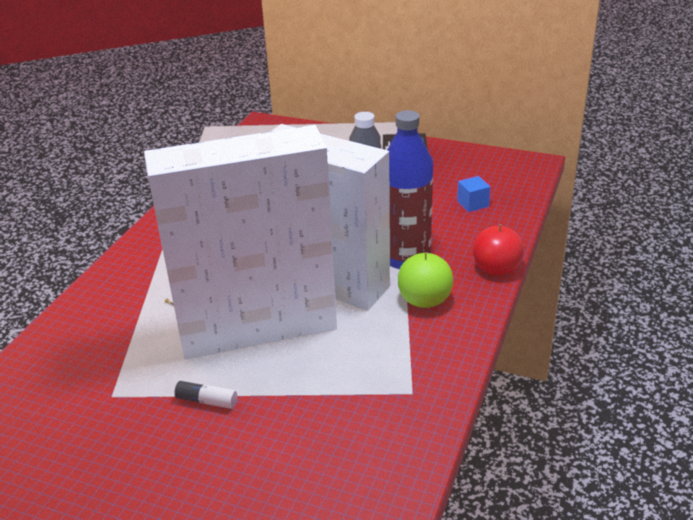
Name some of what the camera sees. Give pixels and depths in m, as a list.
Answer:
- cube (473, 193): 1.277 m
- box (246, 237): 0.968 m

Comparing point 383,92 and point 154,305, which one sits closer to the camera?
point 154,305

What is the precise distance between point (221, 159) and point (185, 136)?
202.4 cm

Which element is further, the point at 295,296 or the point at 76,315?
the point at 76,315

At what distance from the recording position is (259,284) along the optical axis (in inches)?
39.73

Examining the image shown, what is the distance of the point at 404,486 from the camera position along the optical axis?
87.4cm

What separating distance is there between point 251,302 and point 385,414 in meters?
0.21

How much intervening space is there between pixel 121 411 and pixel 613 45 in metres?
2.93

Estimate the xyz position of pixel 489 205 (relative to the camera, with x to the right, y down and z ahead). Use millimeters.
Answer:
(219, -84, 1302)

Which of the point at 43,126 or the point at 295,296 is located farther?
the point at 43,126

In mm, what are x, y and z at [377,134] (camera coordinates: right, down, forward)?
(47, -194, 1312)

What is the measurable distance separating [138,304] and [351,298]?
0.29m

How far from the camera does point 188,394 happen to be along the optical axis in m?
0.97

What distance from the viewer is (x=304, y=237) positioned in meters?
0.99

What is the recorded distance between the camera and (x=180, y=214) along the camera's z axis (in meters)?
0.93

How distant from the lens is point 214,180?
91.6 centimetres

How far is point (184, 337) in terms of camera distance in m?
1.02

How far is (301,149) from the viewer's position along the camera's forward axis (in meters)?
0.93
